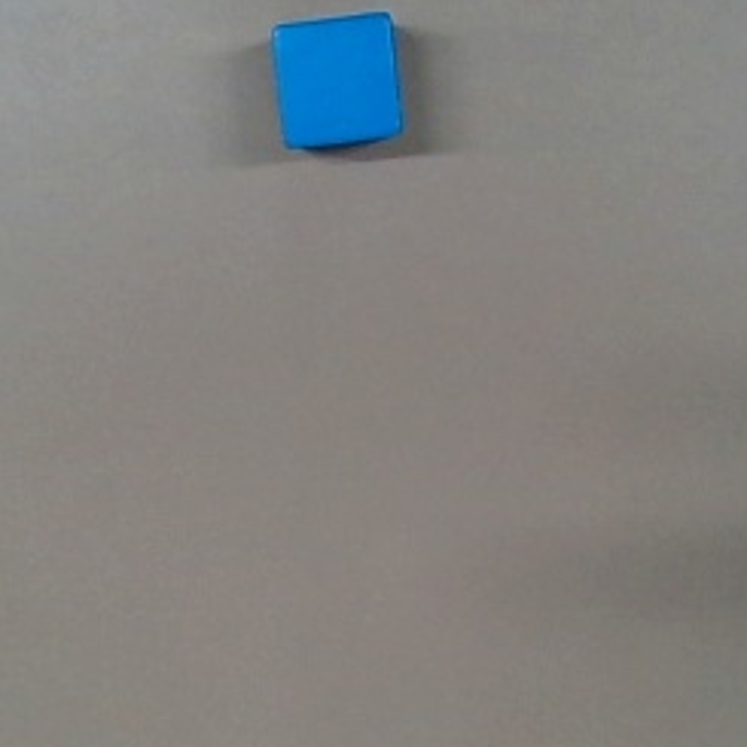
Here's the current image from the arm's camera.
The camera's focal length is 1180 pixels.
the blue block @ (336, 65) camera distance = 48 centimetres
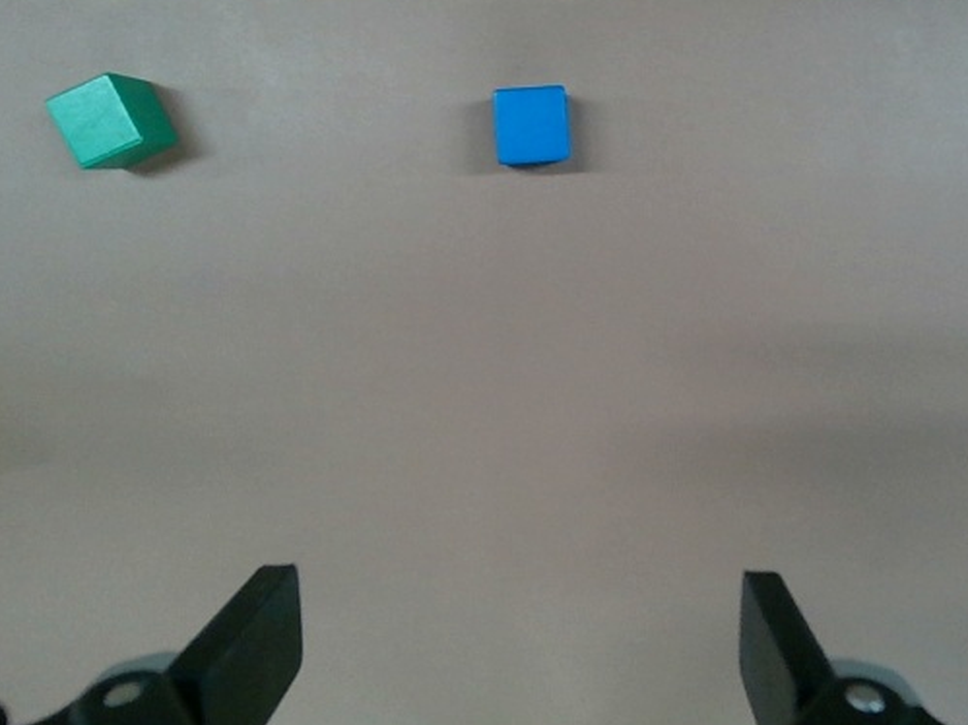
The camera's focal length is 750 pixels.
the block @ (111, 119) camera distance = 50 centimetres
